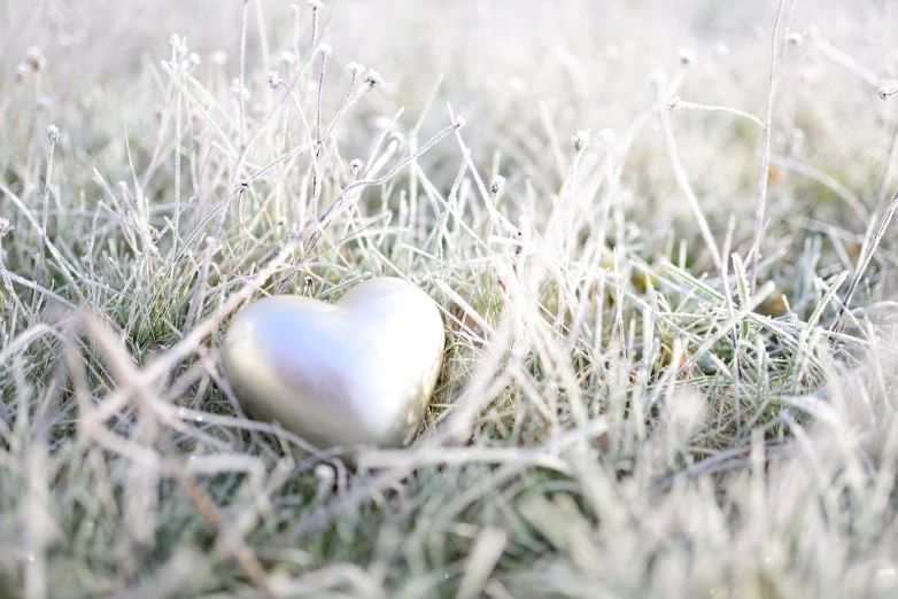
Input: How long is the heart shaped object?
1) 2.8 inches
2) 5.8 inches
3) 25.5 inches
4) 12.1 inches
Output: 1
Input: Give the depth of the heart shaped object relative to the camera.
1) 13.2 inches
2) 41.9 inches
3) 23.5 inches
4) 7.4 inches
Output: 1
